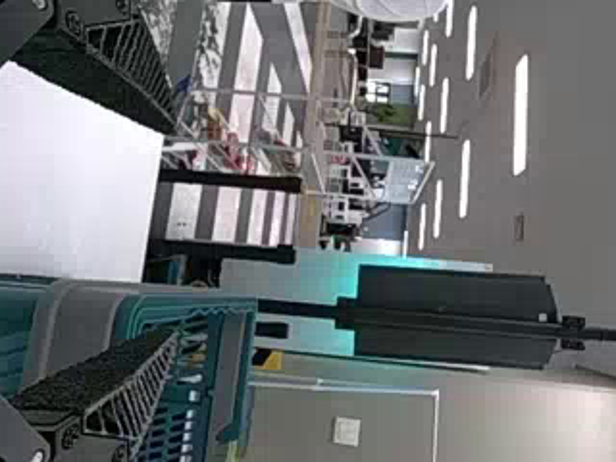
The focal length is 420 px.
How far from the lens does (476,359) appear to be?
57.90 inches

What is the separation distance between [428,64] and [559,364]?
18.937ft

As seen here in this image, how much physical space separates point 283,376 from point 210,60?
2082 millimetres

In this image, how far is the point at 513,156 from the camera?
426.7 cm

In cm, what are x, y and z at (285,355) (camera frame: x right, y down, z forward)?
(-11.0, 64.5, 218.2)

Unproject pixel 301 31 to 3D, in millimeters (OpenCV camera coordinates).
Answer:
(-75, -2503, 5223)

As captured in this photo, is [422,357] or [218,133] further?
[218,133]

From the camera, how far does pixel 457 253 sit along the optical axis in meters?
5.741

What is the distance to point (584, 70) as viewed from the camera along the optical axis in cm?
301.0

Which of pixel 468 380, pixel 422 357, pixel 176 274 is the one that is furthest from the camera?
pixel 176 274

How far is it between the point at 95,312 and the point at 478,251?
5103 mm

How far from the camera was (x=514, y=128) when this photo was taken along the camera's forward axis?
416.4 centimetres

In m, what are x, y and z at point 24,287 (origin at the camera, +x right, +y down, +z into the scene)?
(-0.178, 0.036, 0.274)

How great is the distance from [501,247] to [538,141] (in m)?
1.147

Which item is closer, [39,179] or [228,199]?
[39,179]

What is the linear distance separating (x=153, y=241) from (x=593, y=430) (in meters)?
2.239

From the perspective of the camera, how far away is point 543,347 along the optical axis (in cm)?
139.7

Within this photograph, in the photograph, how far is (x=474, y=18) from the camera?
6.419 metres

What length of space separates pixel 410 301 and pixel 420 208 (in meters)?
5.447

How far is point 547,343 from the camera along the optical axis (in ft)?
4.538

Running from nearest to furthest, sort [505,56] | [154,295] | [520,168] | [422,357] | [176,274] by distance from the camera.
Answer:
[154,295], [422,357], [176,274], [520,168], [505,56]

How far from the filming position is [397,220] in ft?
21.676

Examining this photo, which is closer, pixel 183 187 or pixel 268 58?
pixel 183 187
